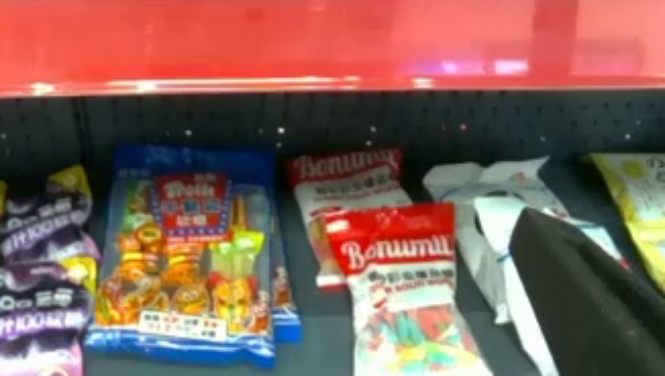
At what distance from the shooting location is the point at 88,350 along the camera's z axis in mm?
539

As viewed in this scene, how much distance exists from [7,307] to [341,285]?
0.309 metres

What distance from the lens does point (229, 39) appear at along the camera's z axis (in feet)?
0.811

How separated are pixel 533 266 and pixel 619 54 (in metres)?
0.178

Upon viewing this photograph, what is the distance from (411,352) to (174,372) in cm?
20.3

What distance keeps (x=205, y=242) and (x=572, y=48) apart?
397 mm

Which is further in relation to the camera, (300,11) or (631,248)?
(631,248)

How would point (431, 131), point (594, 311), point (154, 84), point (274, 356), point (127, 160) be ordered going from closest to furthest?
point (594, 311), point (154, 84), point (274, 356), point (127, 160), point (431, 131)

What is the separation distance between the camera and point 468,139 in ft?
2.488

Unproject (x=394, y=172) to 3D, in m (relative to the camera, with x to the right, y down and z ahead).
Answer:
(0.060, -0.014, 0.715)

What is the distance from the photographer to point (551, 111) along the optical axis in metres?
0.752

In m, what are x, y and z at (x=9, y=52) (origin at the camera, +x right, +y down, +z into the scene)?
(-0.115, -0.049, 0.229)

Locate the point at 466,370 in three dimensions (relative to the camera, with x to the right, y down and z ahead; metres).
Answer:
(0.113, 0.159, 0.594)

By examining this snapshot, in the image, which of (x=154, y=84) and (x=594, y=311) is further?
(x=154, y=84)

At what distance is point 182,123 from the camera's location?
665 mm

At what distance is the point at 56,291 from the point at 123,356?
9.3 cm

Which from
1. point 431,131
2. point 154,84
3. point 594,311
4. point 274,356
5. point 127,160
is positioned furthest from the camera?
point 431,131

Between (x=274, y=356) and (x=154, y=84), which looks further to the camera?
(x=274, y=356)

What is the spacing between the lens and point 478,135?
0.756 metres

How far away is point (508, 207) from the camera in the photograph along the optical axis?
2.108ft

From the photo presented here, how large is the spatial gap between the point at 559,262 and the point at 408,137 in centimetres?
62.6

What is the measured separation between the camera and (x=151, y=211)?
608 mm

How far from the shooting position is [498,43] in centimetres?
26.9
